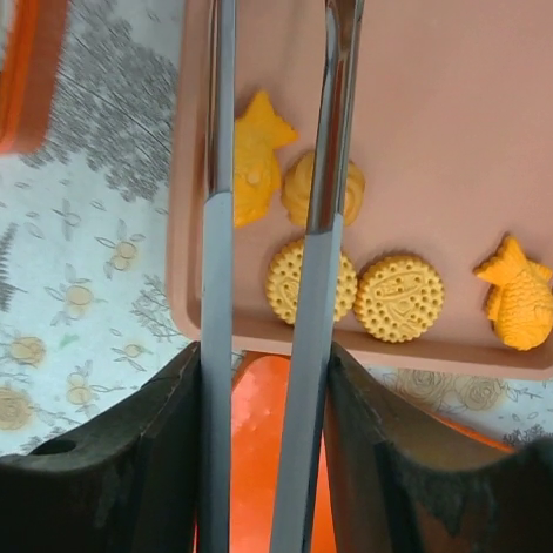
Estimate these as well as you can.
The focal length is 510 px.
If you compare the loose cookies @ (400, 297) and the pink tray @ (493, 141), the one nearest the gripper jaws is the loose cookies.
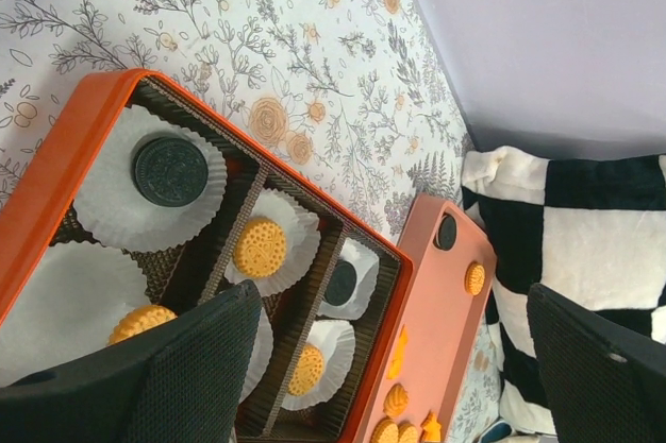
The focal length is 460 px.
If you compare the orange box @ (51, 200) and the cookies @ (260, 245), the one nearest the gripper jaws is the orange box.
